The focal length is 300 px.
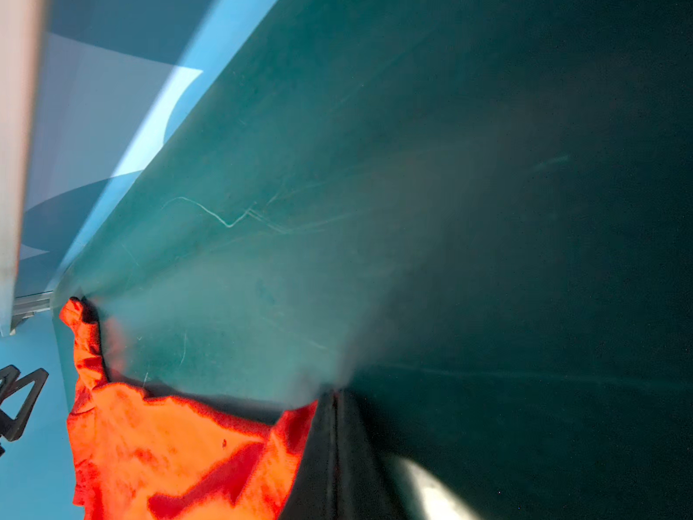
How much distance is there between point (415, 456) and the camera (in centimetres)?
8.6

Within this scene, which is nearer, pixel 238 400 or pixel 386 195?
pixel 386 195

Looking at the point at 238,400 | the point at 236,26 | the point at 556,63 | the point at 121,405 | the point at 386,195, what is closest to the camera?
the point at 556,63

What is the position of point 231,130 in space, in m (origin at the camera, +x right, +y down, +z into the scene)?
(-0.049, -0.052, 0.121)

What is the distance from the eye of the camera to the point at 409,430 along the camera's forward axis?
86mm

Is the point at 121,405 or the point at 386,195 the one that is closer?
the point at 386,195

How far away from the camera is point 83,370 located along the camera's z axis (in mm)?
318

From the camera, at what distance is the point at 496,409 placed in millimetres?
70

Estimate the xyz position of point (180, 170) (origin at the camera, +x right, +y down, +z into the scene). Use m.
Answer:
(-0.091, -0.046, 0.154)

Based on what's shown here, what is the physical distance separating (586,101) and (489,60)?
2.0 cm

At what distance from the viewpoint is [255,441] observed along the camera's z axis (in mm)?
133

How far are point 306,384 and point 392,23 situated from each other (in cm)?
11.0

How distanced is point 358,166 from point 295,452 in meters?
0.095

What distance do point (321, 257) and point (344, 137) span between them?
0.119 feet

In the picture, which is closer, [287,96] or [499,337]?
[499,337]

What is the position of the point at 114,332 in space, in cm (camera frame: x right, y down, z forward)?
(-23.1, 6.7, 28.4)

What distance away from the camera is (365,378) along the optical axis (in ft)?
0.306

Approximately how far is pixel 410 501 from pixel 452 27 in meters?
0.116

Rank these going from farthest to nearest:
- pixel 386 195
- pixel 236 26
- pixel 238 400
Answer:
pixel 238 400
pixel 236 26
pixel 386 195

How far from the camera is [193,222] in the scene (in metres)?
0.152

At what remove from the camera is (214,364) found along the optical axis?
0.156m

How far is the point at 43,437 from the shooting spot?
22.35 inches

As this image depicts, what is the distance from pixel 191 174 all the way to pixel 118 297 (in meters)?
0.187
